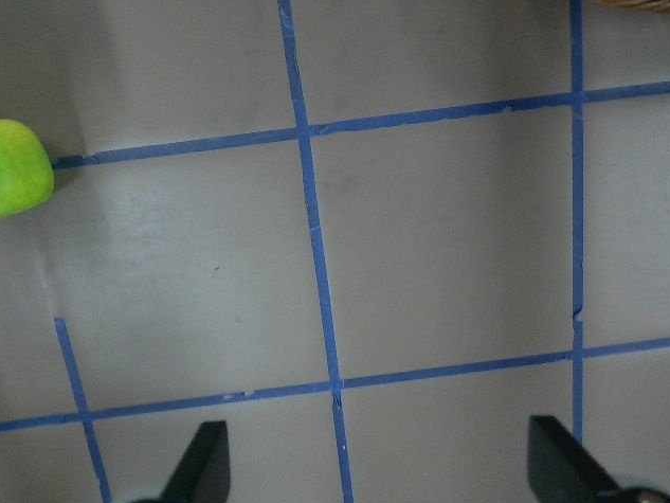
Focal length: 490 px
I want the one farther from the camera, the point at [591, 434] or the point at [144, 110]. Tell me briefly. The point at [591, 434] is further away.
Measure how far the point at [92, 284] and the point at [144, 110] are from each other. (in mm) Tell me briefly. Best guess: 164 mm.
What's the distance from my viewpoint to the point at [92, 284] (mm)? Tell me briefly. Looks like 449 mm.
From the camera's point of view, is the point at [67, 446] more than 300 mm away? Yes.
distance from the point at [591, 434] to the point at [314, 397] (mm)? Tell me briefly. Around 285 mm, point to point.
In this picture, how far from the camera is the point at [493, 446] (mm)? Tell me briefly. It's 499 mm away.
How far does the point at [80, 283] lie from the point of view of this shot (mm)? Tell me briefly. Estimated at 449 mm.
